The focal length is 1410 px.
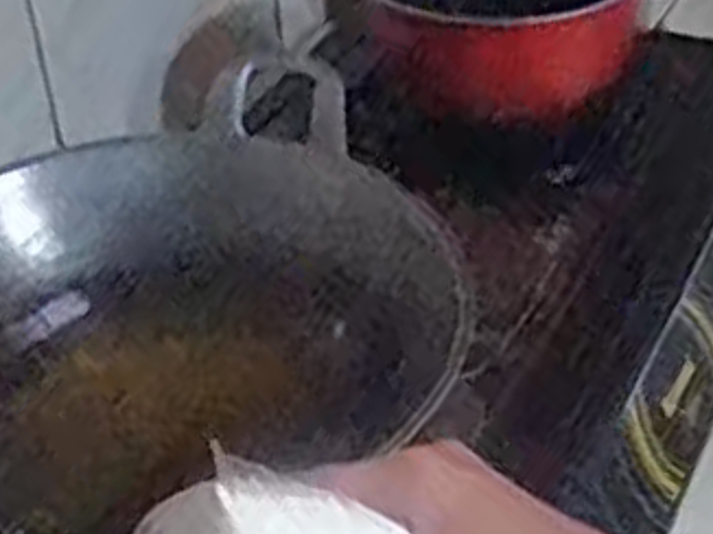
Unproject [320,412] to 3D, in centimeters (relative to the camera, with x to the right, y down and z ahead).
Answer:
(-1.8, 7.3, 70.2)

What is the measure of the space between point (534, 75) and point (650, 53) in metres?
0.10

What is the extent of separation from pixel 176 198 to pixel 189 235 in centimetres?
2.2

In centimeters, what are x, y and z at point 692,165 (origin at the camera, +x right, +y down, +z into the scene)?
(21.8, -6.6, 90.7)

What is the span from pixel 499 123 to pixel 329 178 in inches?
7.57

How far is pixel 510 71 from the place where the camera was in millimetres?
882

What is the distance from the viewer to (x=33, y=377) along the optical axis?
697 millimetres

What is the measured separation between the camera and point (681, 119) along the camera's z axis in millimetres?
916

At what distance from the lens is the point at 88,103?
3.422ft

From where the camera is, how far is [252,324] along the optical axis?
72.4 cm

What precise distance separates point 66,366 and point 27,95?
1.134 ft

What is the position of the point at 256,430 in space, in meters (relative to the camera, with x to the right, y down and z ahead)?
(-0.050, 0.082, 0.706)

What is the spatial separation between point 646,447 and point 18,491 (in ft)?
1.09

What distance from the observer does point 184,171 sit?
749 mm

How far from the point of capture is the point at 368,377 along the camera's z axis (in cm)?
69.9

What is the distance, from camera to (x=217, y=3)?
1.16m

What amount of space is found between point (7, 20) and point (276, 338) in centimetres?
36.9

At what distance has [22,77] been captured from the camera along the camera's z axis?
98.7 cm
